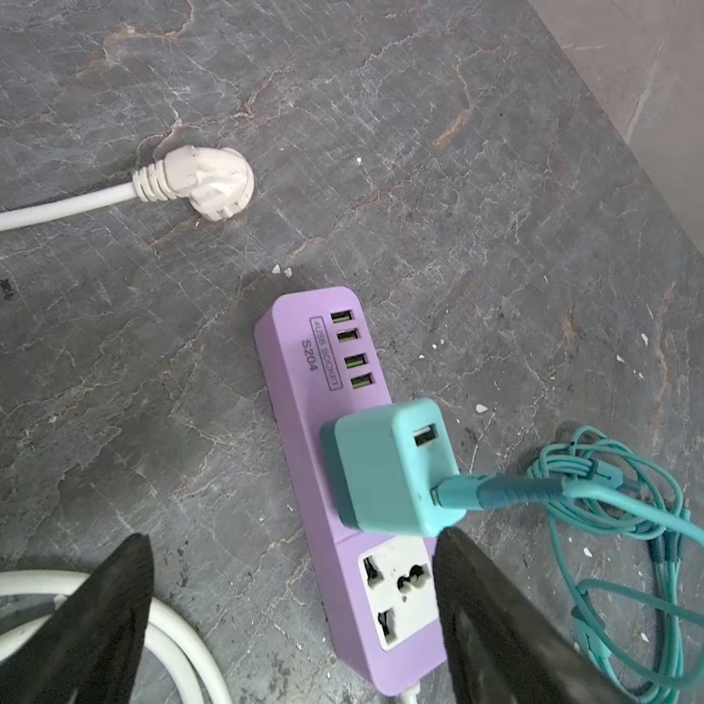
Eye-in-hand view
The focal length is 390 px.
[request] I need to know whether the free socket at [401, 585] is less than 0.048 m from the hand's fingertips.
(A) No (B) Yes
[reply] (A)
